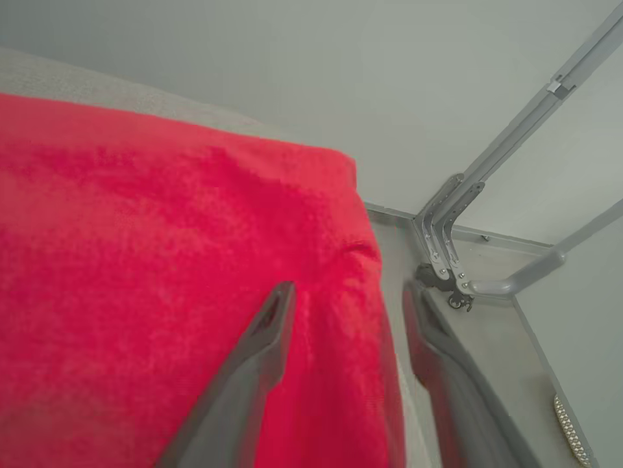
Please tell me the depth of the spot at pixel x=466, y=194 as seen from the camera. Use cm. Just the number.
75.6

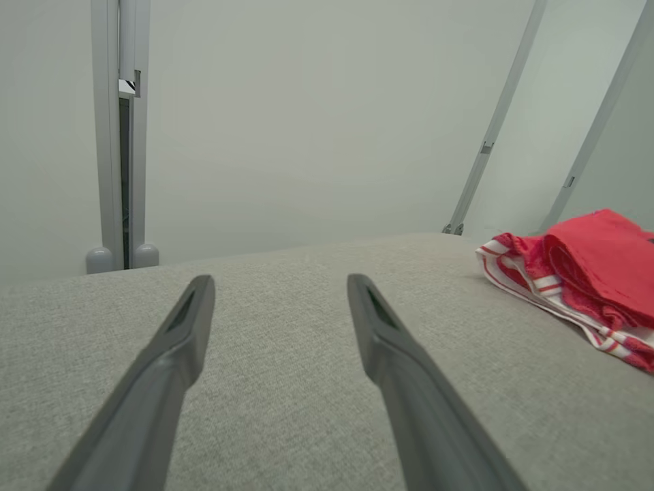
Please tell me the depth of the spot at pixel x=41, y=259 as seen from the camera. Use cm. Just the number.
43.4

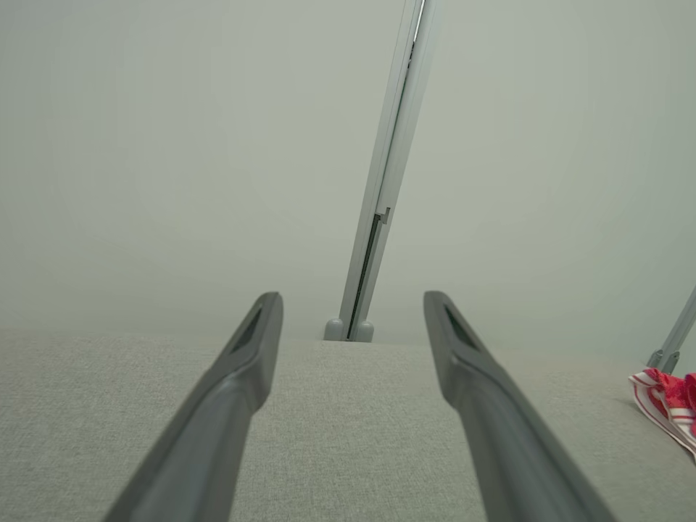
Please tell me the depth of the spot at pixel x=148, y=201 as seen from the camera. Use cm. Just the number.
63.4

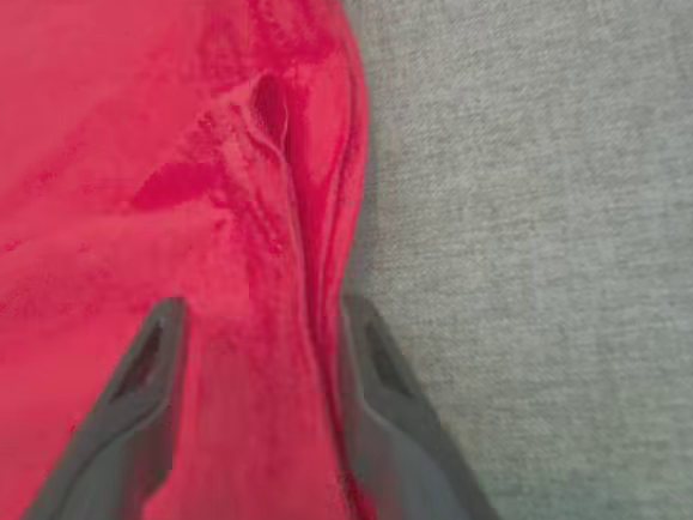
Please tell me the depth of the spot at pixel x=374, y=296 as seen from the camera. Use cm. Just the number.
12.0

